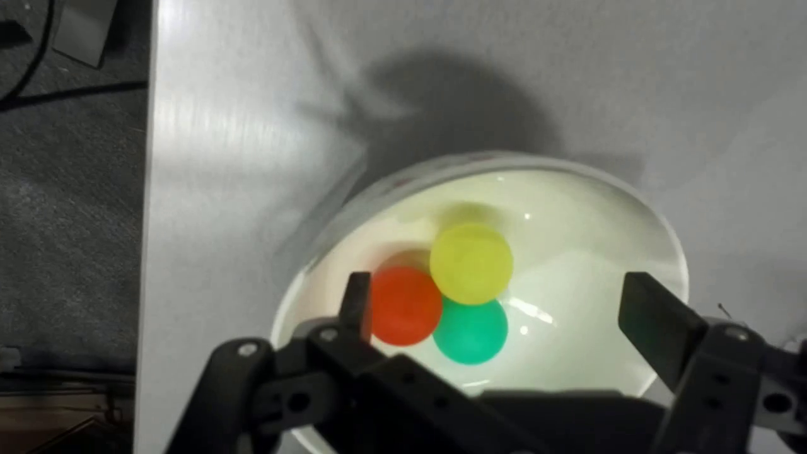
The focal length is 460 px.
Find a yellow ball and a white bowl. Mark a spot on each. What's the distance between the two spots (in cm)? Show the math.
Yellow ball: pixel (471, 256), depth ≈ 21.7 cm
White bowl: pixel (584, 232), depth ≈ 22.6 cm
Offset across the image ≈ 5.7 cm
Depth offset = 22.6 − 21.7 = 0.9 cm
Distance = √(offset across the image² + depth offset²) = √(5.7² + 0.9²) = 5.8 cm
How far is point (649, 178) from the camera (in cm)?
25.7
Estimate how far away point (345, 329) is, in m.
0.12
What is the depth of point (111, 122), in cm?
95.3
